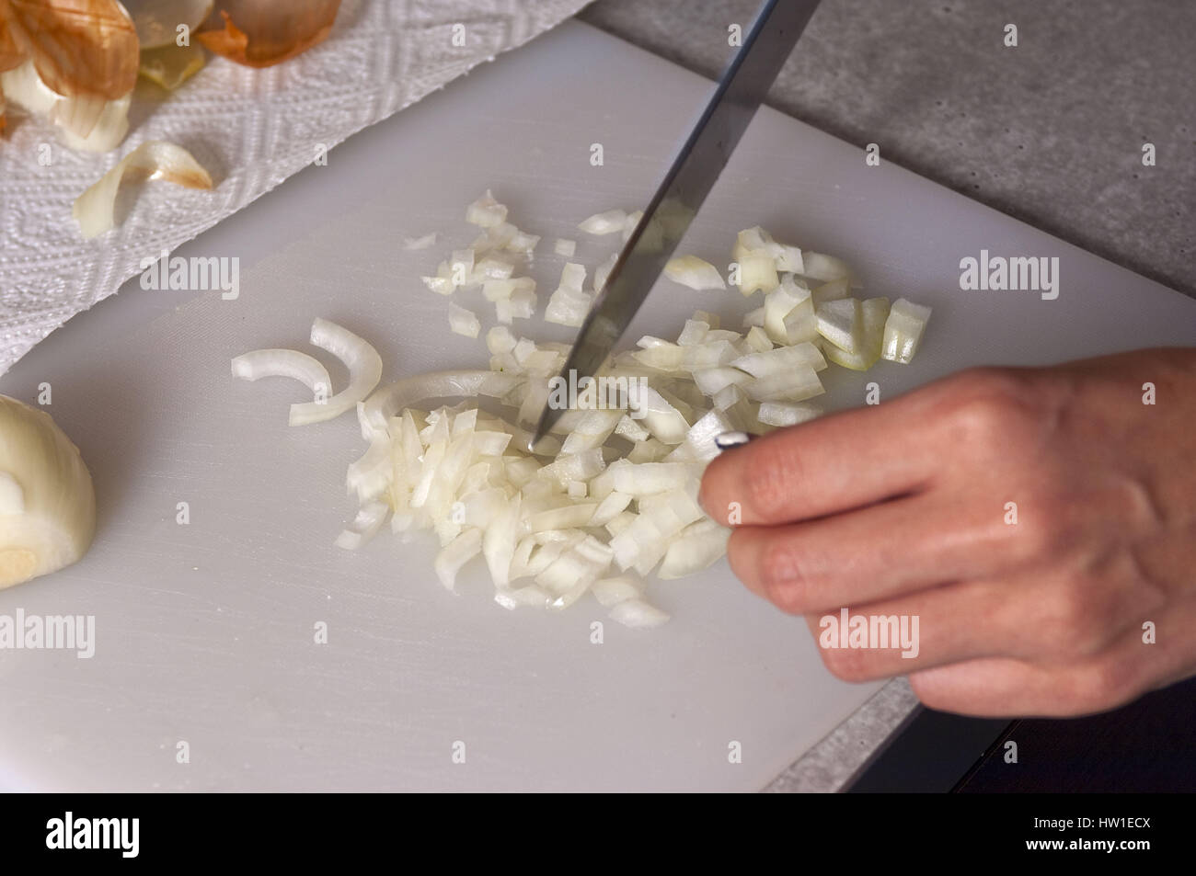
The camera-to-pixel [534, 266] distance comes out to 0.501 m.
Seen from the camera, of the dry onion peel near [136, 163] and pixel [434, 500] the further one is the dry onion peel near [136, 163].
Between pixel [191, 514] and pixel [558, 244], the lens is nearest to pixel [191, 514].
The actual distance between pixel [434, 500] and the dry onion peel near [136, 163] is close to 0.149 m.
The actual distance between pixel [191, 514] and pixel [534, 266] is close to 0.122 m.
